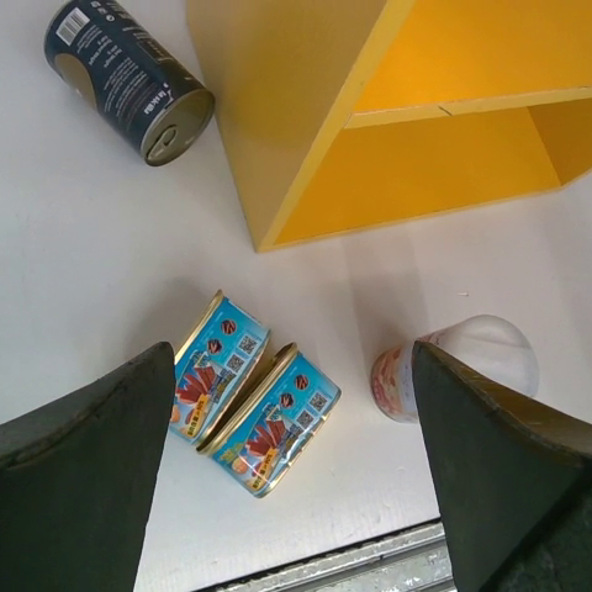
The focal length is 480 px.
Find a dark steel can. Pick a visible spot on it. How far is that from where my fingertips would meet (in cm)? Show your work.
Where the fingertips would meet: at (292, 356), depth ≈ 14.9 cm
Dark steel can: at (100, 49), depth ≈ 33.8 cm
Forward = object depth − fingertip depth = 33.8 − 14.9 = 18.9 cm
Right of the fingertips ≈ -13.9 cm
Down from the fingertips ≈ -19.4 cm
Straight-line distance = √(forward² + right² + down²) = √(18.9² + (-13.9)² + (-19.4)²) = 30.4 cm
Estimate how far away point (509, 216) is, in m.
0.49
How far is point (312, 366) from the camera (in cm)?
33.9
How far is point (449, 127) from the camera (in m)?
0.48
